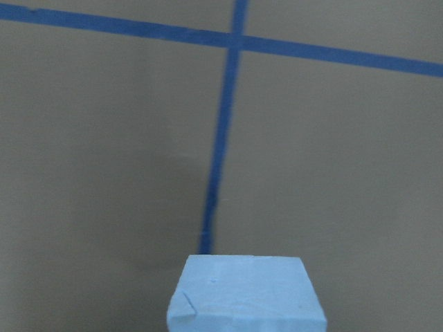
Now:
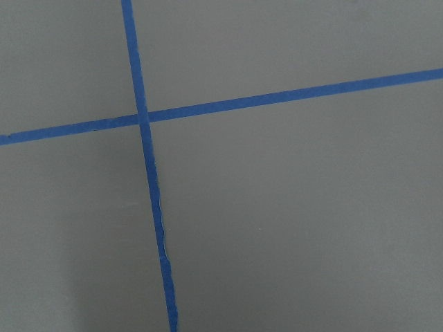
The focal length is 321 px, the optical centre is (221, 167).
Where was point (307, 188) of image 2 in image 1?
[314, 172]
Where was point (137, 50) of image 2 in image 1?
out of view
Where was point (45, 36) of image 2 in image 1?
out of view
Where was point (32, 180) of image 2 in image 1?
out of view
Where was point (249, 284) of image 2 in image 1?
hidden
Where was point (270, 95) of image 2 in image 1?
[305, 42]
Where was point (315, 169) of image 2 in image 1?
[329, 151]
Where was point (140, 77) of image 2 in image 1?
out of view
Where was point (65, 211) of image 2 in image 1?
out of view
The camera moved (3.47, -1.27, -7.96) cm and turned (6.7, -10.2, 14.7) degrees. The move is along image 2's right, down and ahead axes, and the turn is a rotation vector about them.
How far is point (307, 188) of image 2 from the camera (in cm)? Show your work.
Match in image 1: (314, 172)
Lens distortion: small
With the camera's turn undone = (314, 172) rotated by (-6.7, 10.2, -14.7) degrees = (383, 178)
Parallax in x = 383 - 307 = 76 px
Pixels from centre = 383 - 221 = 162 px
Depth = (focal length * move right - pixels from centre * move ahead) / parallax = (321 * 3.47 - 162 * (-7.96)) / 76 = (1113.87 - (-1289.52)) / 76 = 2403.39 / 76 = 31.6 cm
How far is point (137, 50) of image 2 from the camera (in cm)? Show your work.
Match in image 1: out of view, so can't triangulate
Depth by eye: about 31.7 cm
